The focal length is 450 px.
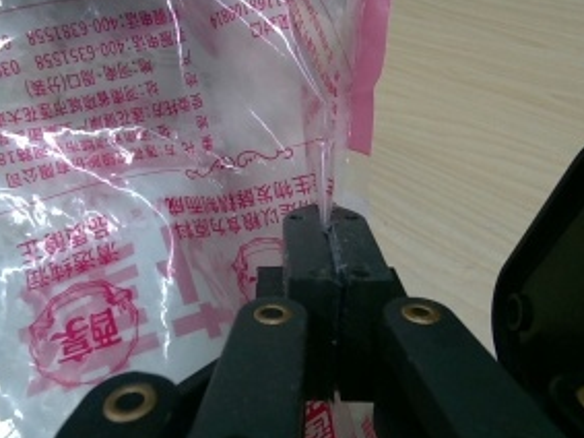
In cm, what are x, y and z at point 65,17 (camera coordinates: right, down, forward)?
(-9.0, -8.0, 17.4)

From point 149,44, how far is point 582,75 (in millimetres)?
314

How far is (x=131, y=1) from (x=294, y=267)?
0.146 metres

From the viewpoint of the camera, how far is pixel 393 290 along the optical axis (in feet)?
0.277

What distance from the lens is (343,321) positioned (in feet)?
0.272

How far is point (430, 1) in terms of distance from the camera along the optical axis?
0.455 m

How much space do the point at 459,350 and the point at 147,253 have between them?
4.80 inches

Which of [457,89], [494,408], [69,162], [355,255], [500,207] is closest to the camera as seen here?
[494,408]

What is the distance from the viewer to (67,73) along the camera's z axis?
17.3cm

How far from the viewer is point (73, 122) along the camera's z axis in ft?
0.567

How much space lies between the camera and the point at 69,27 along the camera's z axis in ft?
0.571

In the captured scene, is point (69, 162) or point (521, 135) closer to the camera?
point (69, 162)

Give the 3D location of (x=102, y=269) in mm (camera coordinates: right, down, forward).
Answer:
(-68, 18, 159)

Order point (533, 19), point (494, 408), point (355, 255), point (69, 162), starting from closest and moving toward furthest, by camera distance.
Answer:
1. point (494, 408)
2. point (355, 255)
3. point (69, 162)
4. point (533, 19)

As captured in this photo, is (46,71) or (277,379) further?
(46,71)

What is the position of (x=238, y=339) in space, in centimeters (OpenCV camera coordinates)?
(-0.8, 1.8, 6.9)

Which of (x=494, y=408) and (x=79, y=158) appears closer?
(x=494, y=408)

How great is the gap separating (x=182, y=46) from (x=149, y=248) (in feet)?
0.268

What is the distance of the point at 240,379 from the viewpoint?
0.197 feet

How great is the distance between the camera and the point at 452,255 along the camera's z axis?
257 millimetres

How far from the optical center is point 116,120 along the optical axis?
6.86 inches

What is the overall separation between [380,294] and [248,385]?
0.110ft

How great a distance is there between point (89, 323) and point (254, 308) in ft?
0.329
